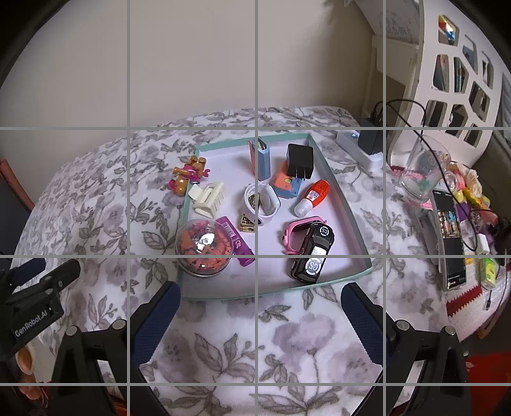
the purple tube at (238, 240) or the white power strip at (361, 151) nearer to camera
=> purple tube
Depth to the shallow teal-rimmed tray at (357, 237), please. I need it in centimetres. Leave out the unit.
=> 22.8
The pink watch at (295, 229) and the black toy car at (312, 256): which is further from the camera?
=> pink watch
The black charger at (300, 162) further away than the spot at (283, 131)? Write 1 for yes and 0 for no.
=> 0
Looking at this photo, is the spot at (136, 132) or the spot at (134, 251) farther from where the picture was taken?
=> spot at (136, 132)
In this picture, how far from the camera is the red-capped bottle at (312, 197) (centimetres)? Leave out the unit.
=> 26.9
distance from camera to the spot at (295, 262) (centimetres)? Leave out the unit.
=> 22.1
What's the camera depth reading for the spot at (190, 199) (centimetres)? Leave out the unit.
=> 28.5
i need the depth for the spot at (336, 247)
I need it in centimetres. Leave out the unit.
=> 24.4
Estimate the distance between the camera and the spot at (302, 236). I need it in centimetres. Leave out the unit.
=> 25.7
